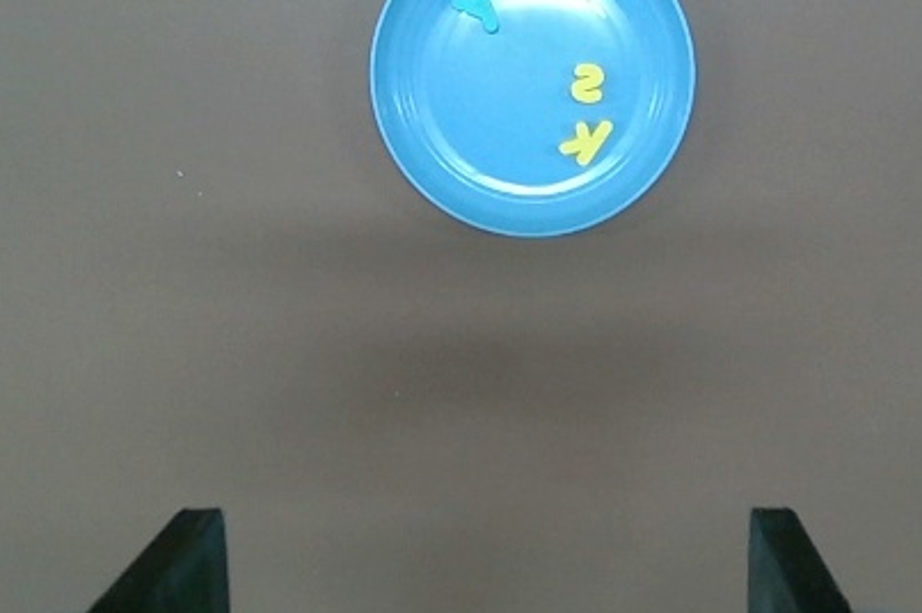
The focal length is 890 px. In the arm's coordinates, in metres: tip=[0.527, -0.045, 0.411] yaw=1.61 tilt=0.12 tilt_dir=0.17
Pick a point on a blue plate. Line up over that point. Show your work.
Blue plate: pixel (531, 46)
Spot straight below the gripper: (519, 156)
Error right in the picture ≈ 0.010 m
Error up in the picture ≈ 0.068 m
Picture right, in the arm's axes = (cos(yaw), sin(yaw)) = (cos(1.61), sin(1.61)) = (-0.039, 0.999)
Picture up, in the arm's axes = (-sin(yaw), cos(yaw)) = (-0.999, -0.039)
Move = error right · picture right + error up · picture up = 0.010 · (-0.039, 0.999) + 0.068 · (-0.999, -0.039) = (-0.068, 0.007) m
New position = tip + move = (0.527, -0.045) + (-0.068, 0.007) = (0.459, -0.038) m
Distance to move = √((-0.068)² + 0.007²) = 0.068 m
Lined up already (within 0.02 m)? 0.068 ≥ 0.02, so no
